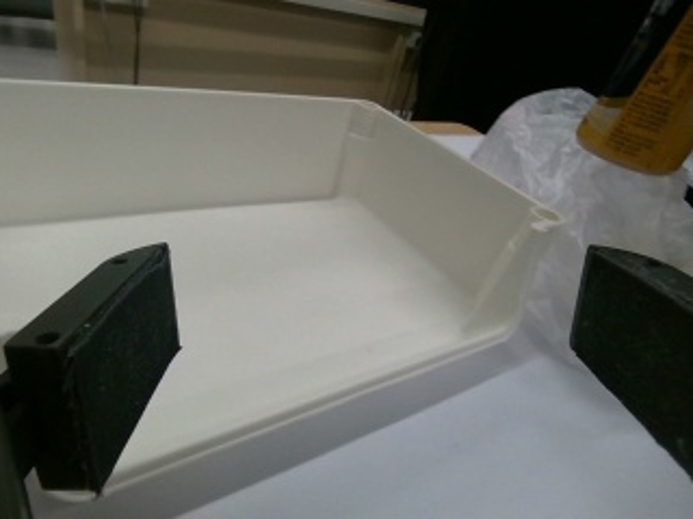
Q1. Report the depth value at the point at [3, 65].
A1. Close to 2.247 m.

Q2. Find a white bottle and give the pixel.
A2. I can't tell, because I don't see any white bottle.

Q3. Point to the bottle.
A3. [668, 83]

